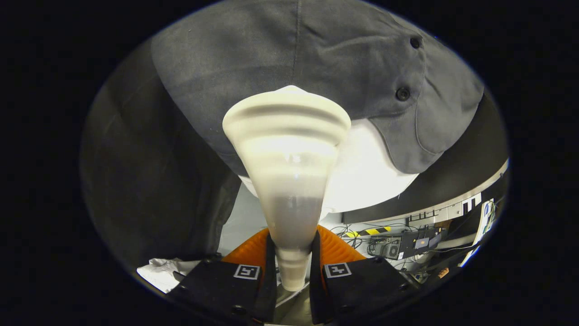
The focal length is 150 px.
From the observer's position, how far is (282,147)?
82 millimetres

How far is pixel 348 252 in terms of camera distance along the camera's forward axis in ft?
0.252

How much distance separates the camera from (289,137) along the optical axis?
8.1 cm
